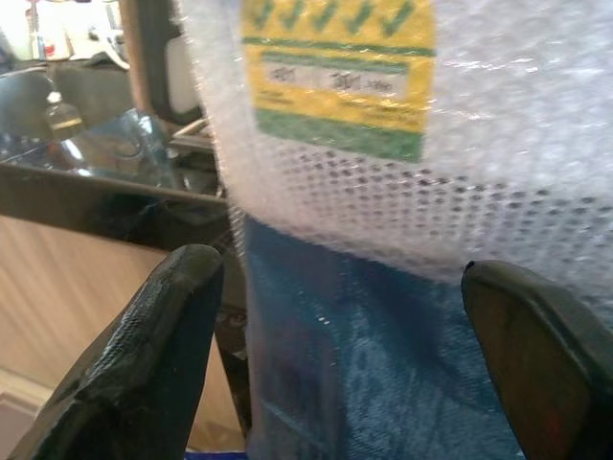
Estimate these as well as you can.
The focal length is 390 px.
How far away from the viewer does the surface at (260,245) sit, in centimetres?
=> 27.0 cm
Report the depth value at the surface at (312,82). [centimetres]
=> 15.8 cm
How far does the surface at (324,399) sit from the surface at (325,349), in centimetres?
=> 5.1 cm
